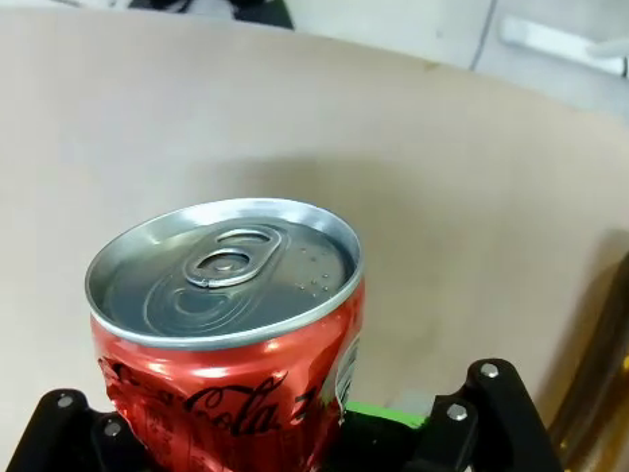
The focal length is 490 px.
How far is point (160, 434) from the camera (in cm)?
9.2
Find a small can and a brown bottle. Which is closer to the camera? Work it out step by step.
Small can: at (226, 302), depth ≈ 9.7 cm
Brown bottle: at (612, 430), depth ≈ 13.6 cm
Comparison: 9.7 < 13.6
Answer: small can
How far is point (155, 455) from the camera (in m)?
0.094
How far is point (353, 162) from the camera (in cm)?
16.2
